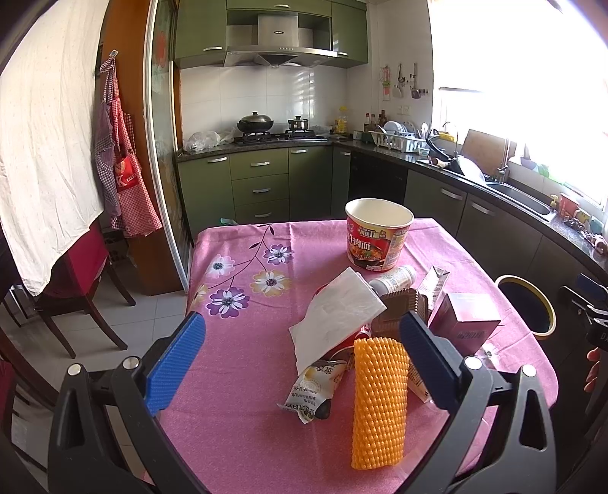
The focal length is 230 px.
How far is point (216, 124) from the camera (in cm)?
187.4
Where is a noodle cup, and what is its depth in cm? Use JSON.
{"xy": [376, 246], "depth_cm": 40.1}
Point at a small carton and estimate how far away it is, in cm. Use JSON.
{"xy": [465, 318], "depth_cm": 22.7}
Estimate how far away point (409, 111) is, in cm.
158.7
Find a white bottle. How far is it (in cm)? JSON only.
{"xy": [402, 276], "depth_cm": 35.7}
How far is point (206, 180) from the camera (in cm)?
164.3
